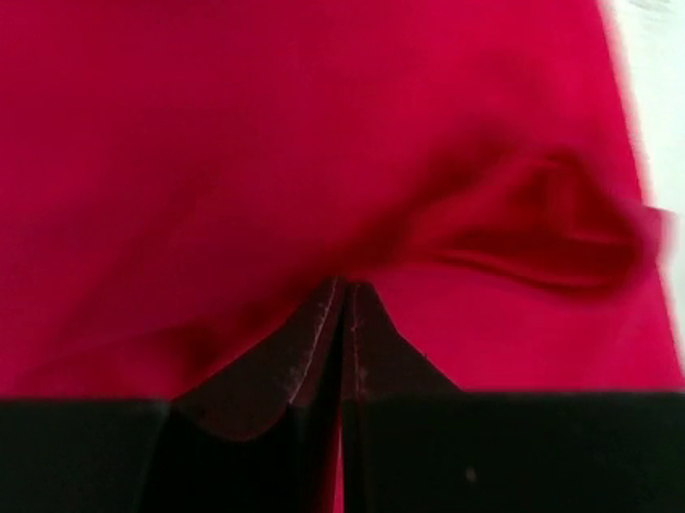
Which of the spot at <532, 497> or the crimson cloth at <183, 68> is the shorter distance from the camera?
the spot at <532, 497>
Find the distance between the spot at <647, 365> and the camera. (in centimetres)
About 22.1 cm from the camera.
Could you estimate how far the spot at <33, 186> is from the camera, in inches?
Roughly 5.4 in.
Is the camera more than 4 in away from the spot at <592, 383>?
yes
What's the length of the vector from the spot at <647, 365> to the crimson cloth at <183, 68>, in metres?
The distance is about 0.183 m.
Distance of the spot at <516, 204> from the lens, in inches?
The camera is 6.9 in from the spot at <516, 204>.
